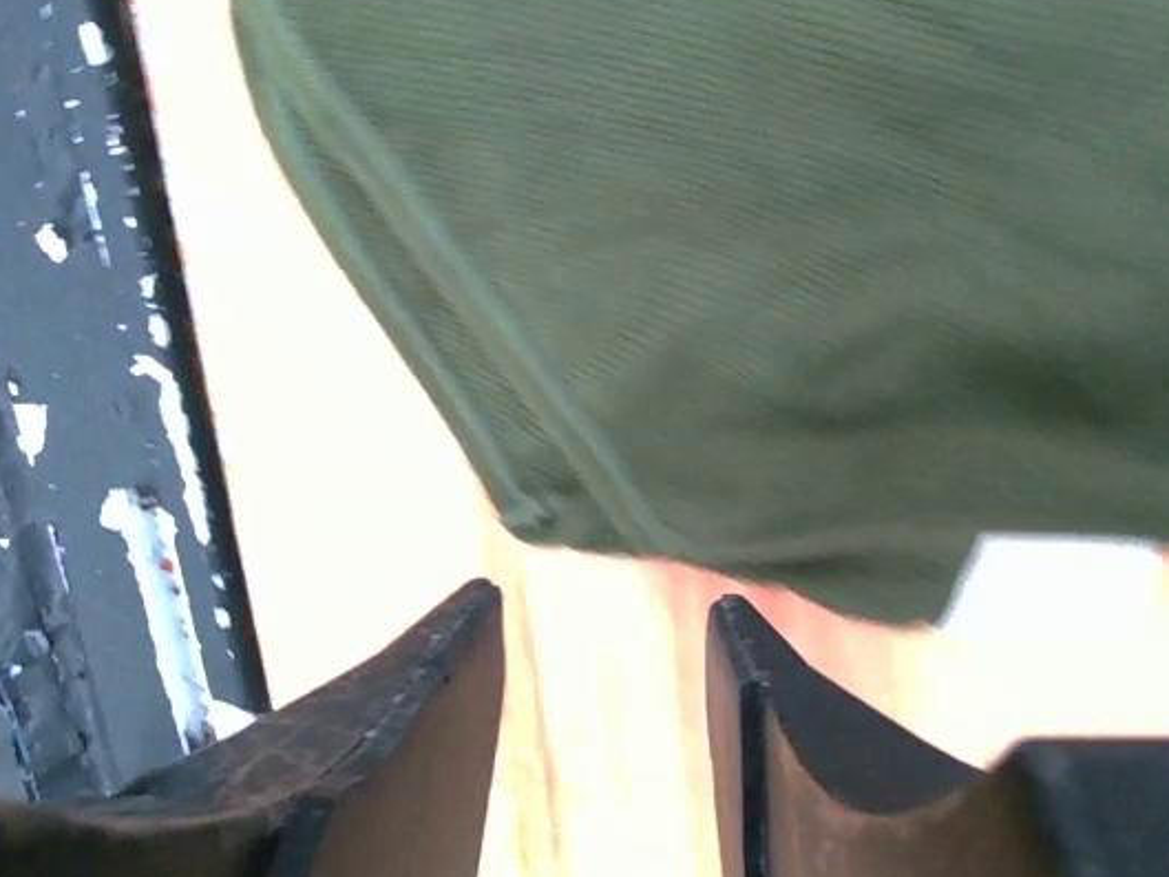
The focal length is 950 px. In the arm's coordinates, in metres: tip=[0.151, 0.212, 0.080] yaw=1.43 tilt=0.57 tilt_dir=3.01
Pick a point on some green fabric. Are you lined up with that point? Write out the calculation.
Green fabric: at (834, 250)
Going straight down, the gripper lands at: (618, 505)
Error right in the picture ≈ 0.042 m
Error up in the picture ≈ 0.051 m
Picture right, in the arm's axes = (cos(yaw), sin(yaw)) = (cos(1.43), sin(1.43)) = (0.140, 0.990)
Picture up, in the arm's axes = (-sin(yaw), cos(yaw)) = (-0.990, 0.140)
Move = error right * picture right + error up * picture up = 0.042 * (0.140, 0.990) + 0.051 * (-0.990, 0.140) = (-0.045, 0.049) m
New position = tip + move = (0.151, 0.212) + (-0.045, 0.049) = (0.106, 0.261) m
Distance to move = sqrt((-0.045)^2 + 0.049^2) = 0.067 m
Lined up (within 0.02 m)? 0.067 >= 0.02, so no
